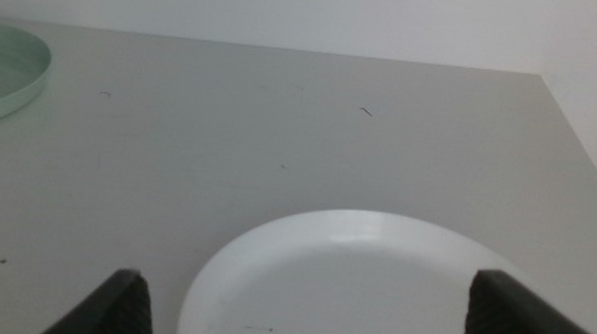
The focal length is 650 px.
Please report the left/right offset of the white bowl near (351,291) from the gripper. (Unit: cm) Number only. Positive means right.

3.2

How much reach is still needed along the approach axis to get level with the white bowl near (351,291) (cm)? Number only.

20.7

